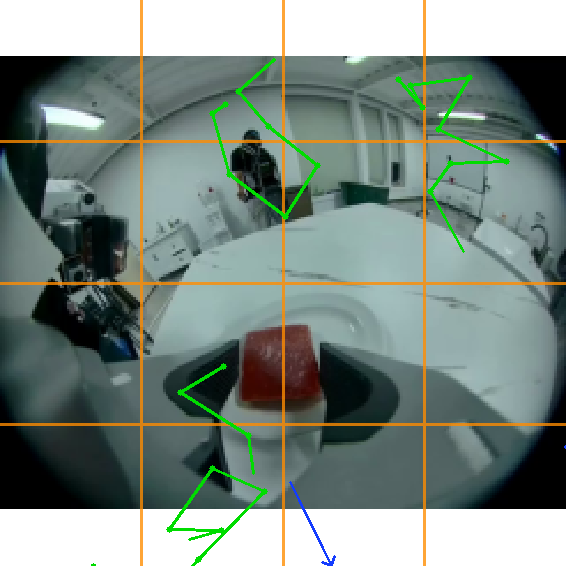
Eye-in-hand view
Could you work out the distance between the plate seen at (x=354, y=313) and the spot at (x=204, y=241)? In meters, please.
around 2.51 m
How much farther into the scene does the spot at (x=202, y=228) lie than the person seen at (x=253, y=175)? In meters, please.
around 1.01 m
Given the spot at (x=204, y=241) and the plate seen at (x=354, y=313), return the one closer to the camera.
the plate seen at (x=354, y=313)
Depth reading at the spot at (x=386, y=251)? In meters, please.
around 0.22 m
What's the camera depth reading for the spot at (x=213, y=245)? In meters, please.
around 2.25 m
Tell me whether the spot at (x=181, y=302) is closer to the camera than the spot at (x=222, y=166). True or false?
true
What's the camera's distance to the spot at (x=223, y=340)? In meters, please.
around 0.16 m
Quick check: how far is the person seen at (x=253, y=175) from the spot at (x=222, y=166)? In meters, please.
around 1.17 m
